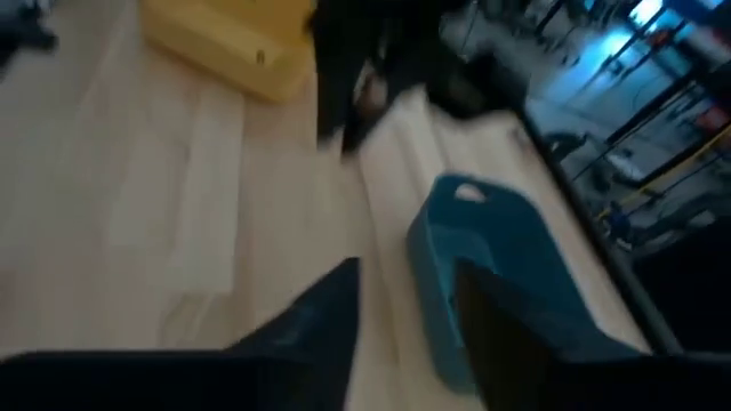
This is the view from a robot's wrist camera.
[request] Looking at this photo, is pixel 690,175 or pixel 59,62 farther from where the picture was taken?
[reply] pixel 690,175
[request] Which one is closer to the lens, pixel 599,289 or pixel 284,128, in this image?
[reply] pixel 284,128
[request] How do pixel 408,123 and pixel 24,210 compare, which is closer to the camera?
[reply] pixel 24,210
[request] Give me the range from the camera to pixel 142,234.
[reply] 28.5 centimeters
